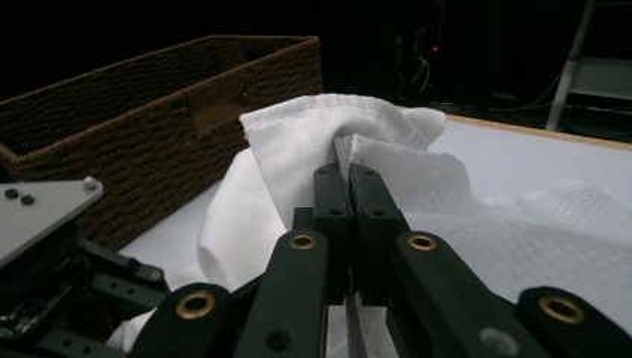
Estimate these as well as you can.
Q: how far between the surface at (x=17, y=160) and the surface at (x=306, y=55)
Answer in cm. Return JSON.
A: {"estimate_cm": 33.9}
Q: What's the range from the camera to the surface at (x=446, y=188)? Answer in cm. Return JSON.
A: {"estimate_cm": 20.8}
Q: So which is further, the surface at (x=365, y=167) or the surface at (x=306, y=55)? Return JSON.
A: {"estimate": "surface at (x=306, y=55)"}
